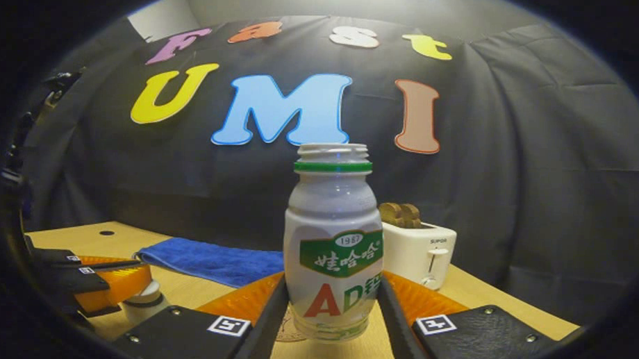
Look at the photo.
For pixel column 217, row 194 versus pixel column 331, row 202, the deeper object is pixel column 217, row 194.
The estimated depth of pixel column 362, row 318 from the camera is 11.0 centimeters.
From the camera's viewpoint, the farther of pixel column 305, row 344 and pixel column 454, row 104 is pixel column 454, row 104.
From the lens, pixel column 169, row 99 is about 50.4 centimeters away.
